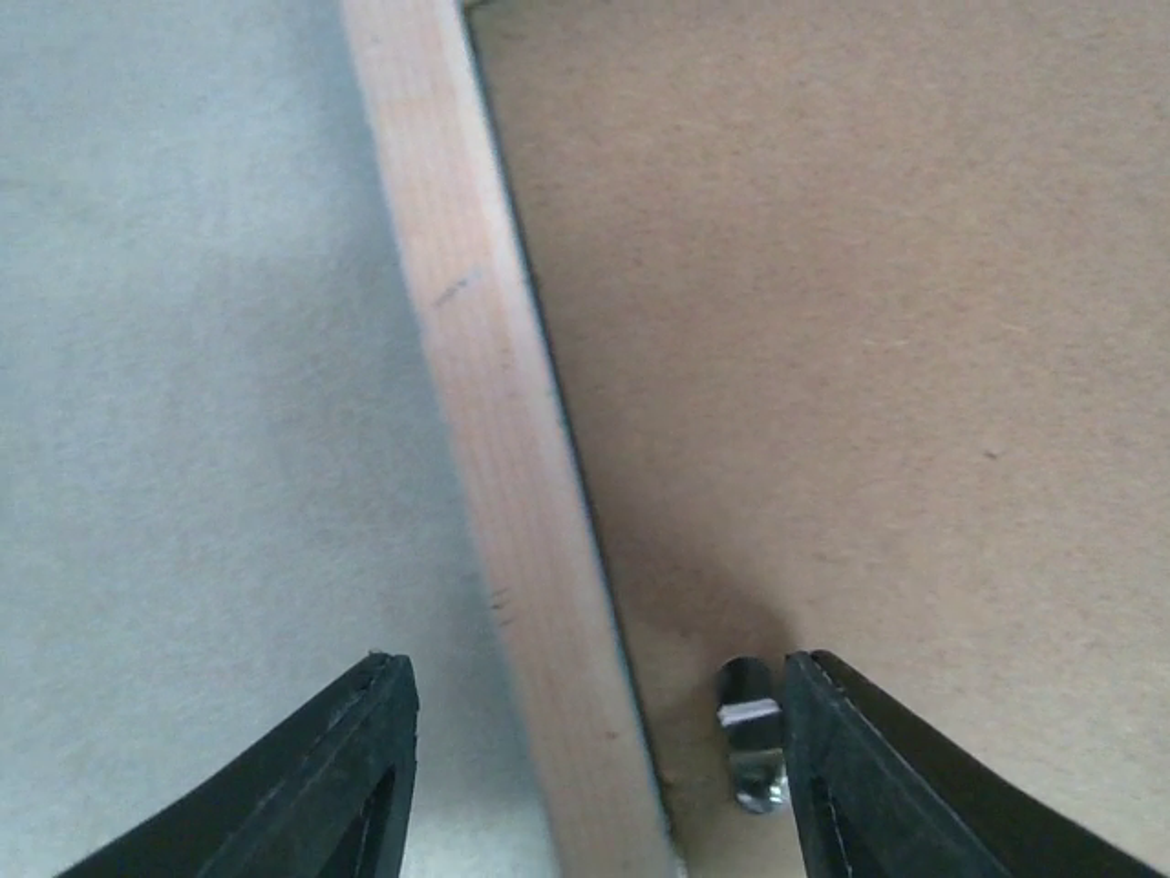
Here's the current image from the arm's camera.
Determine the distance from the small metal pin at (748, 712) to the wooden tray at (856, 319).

5.9 cm

